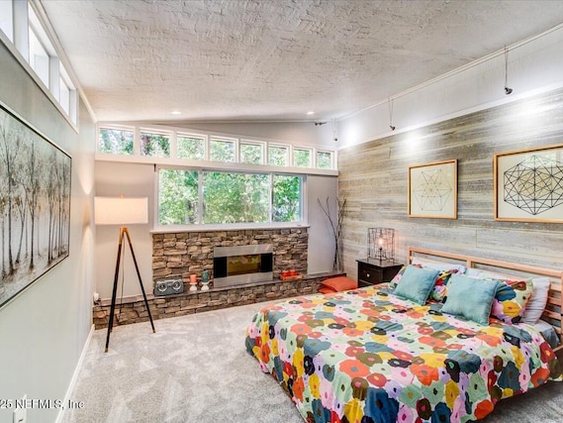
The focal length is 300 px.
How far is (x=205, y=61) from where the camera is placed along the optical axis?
2.68m

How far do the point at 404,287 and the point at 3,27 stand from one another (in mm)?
3785

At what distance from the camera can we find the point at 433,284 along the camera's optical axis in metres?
3.28

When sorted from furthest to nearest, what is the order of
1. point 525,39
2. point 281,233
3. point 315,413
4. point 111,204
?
1. point 281,233
2. point 111,204
3. point 525,39
4. point 315,413

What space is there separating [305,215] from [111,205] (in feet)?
10.5

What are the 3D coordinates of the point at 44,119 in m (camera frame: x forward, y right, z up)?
(1.87, -1.42, 0.55)

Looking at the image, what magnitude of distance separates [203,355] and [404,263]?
116 inches

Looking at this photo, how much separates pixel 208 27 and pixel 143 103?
5.98ft

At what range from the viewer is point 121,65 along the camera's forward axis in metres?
2.59

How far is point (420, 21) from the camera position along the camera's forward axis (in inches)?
94.8

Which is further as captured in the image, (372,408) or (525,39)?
(525,39)

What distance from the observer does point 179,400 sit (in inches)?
98.2

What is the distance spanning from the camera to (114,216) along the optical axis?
361 centimetres

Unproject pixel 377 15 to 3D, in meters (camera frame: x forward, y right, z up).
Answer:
(2.28, 0.73, 1.49)

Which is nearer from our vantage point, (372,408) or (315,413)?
(372,408)

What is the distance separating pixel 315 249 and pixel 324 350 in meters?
3.56

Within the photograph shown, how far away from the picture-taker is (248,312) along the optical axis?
4563 mm

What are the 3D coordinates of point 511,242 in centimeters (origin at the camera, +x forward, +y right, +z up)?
(311, 241, -32)

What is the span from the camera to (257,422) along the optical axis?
7.30 feet

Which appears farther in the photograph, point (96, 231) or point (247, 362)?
point (96, 231)

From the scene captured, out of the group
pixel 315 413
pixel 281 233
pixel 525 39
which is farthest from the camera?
pixel 281 233

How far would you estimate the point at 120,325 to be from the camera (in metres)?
4.09

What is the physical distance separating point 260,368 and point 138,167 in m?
3.19
